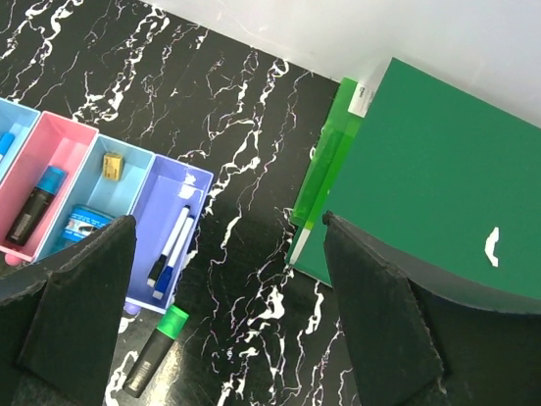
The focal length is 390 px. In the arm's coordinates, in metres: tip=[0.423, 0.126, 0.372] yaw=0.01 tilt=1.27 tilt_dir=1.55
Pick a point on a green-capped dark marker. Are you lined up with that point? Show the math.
Green-capped dark marker: at (172, 323)
Spot straight below the gripper: (201, 300)
Gap right in the picture ≈ -0.034 m
Gap up in the picture ≈ -0.028 m
Picture right, in the arm's axes = (cos(yaw), sin(yaw)) = (cos(0.01), sin(0.01)) = (1.000, 0.010)
Picture up, in the arm's axes = (-sin(yaw), cos(yaw)) = (-0.010, 1.000)
Move = gap right × picture right + gap up × picture up = -0.034 × (1.000, 0.010) + (-0.028) × (-0.010, 1.000) = (-0.034, -0.028) m
Target = tip + move = (0.423, 0.126) + (-0.034, -0.028) = (0.389, 0.098) m
Length of the move = √((-0.034)² + (-0.028)²) = 0.044 m
Lined up (within 0.02 m)? 0.044 ≥ 0.02, so no
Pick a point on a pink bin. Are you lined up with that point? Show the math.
Pink bin: at (61, 141)
Spot straight below the gripper: (201, 300)
Gap right in the picture ≈ -0.197 m
Gap up in the picture ≈ 0.205 m
Picture right, in the arm's axes = (cos(yaw), sin(yaw)) = (cos(0.01), sin(0.01)) = (1.000, 0.010)
Picture up, in the arm's axes = (-sin(yaw), cos(yaw)) = (-0.010, 1.000)
Move = gap right × picture right + gap up × picture up = -0.197 × (1.000, 0.010) + 0.205 × (-0.010, 1.000) = (-0.199, 0.203) m
Target = tip + move = (0.423, 0.126) + (-0.199, 0.203) = (0.224, 0.329) m
Length of the move = √((-0.199)² + 0.203²) = 0.284 m
Lined up (within 0.02 m)? 0.284 ≥ 0.02, so no
